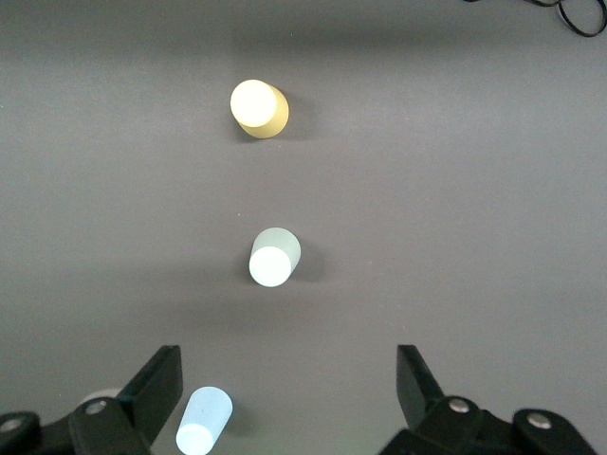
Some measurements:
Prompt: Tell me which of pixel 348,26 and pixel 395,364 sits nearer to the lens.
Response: pixel 348,26

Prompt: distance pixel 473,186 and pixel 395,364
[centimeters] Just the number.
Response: 31.3

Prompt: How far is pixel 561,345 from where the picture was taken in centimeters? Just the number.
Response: 59.3

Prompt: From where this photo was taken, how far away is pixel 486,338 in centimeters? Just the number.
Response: 59.5

